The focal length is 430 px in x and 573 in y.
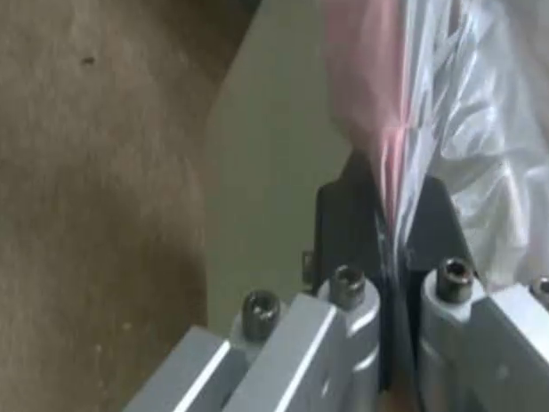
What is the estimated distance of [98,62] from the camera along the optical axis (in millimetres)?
581

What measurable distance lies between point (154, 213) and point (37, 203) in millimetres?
138

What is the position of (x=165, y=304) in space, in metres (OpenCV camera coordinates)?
(-0.137, 0.094, 0.584)

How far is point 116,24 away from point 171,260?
10.03 inches

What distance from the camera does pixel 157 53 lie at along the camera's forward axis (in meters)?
0.658

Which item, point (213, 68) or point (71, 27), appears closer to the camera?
point (71, 27)

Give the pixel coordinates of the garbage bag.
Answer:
(530, 67)

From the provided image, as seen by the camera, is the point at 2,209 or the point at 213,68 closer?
the point at 2,209

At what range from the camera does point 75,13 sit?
570 millimetres

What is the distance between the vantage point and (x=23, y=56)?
51.4cm

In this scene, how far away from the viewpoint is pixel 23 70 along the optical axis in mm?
511

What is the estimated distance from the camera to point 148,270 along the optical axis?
0.576 meters

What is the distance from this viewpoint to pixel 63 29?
0.555 metres

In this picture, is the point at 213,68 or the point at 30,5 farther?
the point at 213,68

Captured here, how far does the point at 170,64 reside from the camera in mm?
671

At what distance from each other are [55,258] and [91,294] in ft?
0.155

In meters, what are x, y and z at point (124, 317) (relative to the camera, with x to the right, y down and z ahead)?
(-0.173, 0.096, 0.541)

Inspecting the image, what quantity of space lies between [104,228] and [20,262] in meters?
0.091
